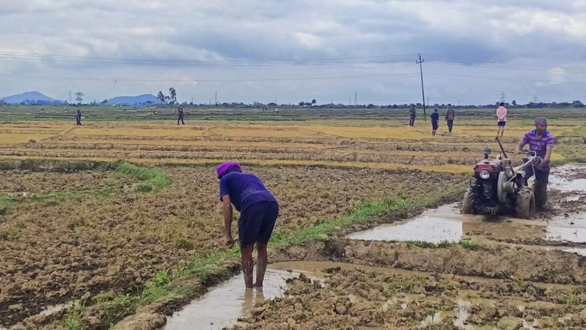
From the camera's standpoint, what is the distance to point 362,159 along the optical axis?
24.5 metres

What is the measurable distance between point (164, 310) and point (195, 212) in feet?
20.3

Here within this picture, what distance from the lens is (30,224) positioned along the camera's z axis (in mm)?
11516

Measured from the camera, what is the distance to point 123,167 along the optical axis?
21844 millimetres

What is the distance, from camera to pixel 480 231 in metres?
10.6

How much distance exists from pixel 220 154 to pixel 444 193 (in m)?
12.4

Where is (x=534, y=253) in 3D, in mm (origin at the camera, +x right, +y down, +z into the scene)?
(3183, 1160, 8516)

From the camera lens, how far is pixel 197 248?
31.7 ft

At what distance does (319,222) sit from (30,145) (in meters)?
21.6

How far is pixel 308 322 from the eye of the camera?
5.96 meters

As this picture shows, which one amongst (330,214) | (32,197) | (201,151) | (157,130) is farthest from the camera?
(157,130)

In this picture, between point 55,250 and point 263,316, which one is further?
point 55,250

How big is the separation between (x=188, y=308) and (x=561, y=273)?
4643 mm

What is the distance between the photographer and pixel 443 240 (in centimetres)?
954

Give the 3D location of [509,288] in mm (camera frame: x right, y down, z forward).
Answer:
(2454, 1392, 7328)

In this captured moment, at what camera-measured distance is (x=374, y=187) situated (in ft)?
54.0

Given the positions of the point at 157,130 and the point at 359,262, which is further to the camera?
the point at 157,130

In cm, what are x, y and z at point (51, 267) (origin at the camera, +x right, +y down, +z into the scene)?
(-313, 133, 838)

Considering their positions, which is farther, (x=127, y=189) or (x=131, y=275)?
(x=127, y=189)

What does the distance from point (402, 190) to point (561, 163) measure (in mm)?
9434

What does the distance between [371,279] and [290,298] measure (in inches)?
51.2

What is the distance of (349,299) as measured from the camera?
682cm

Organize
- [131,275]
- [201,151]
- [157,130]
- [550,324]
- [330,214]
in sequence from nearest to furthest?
[550,324] < [131,275] < [330,214] < [201,151] < [157,130]
